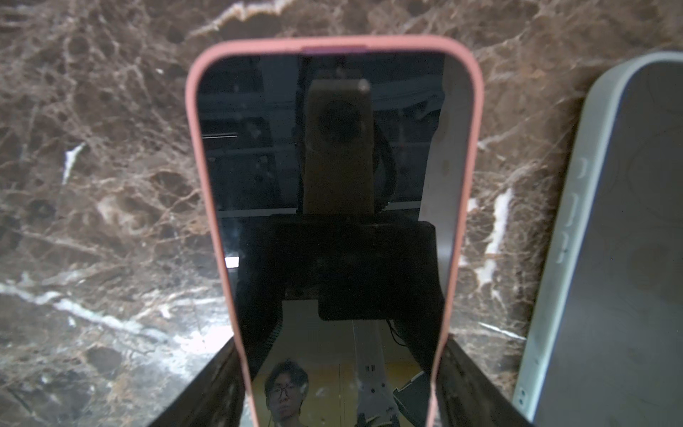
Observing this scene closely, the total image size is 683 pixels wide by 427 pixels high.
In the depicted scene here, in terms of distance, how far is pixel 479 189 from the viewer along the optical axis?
0.095 m

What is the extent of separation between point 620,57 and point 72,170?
21.0 cm

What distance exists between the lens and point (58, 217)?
97 mm

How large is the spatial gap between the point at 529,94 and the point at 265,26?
0.325 ft

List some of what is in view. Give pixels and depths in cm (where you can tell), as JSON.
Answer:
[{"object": "pink case", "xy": [259, 46]}, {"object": "pale-cased phone", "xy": [554, 259], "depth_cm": 9.4}]

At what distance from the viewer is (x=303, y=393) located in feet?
0.325

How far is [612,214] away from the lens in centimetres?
8.5

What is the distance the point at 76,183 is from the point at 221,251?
0.062 m

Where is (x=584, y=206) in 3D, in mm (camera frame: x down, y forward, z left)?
(-2, 85, -87)

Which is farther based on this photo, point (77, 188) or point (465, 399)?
point (77, 188)

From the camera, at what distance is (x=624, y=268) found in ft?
0.290

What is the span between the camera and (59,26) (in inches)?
3.33

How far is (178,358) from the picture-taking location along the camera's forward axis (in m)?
0.109

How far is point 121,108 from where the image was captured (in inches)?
3.52

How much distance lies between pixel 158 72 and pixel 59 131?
0.045 metres

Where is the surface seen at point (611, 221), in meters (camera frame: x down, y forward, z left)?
(0.003, 0.085, -0.097)

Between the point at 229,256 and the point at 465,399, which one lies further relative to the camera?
the point at 229,256
